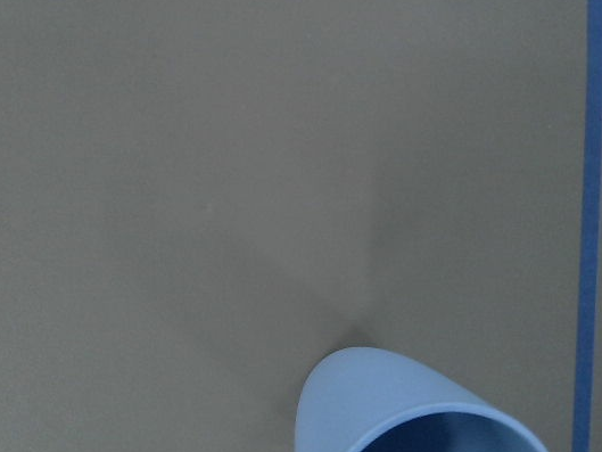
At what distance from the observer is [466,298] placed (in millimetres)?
265

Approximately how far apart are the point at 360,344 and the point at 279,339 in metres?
0.040

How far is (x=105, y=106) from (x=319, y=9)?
107 mm

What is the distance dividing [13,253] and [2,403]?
0.222 ft

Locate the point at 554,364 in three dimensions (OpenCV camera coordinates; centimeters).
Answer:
(13.2, 7.2, 27.4)

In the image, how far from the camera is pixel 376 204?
0.839ft

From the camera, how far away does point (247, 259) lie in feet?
0.814

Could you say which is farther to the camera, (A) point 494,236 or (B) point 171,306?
(A) point 494,236

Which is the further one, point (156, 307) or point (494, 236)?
point (494, 236)

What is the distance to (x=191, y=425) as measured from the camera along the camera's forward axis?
0.249 m

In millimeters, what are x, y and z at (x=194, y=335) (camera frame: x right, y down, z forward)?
(-50, 51, 247)

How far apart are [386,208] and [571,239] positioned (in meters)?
0.100

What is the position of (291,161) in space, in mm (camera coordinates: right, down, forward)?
(-4, -31, 249)

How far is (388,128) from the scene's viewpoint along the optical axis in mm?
255

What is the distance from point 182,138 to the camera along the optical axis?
241mm

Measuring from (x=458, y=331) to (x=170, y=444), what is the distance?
0.489 feet

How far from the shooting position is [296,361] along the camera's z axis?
25.4 cm

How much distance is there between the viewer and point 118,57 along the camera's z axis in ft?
0.772

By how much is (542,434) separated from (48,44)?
30.5cm

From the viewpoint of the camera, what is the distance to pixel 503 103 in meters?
0.263

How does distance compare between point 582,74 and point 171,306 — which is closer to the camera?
point 171,306
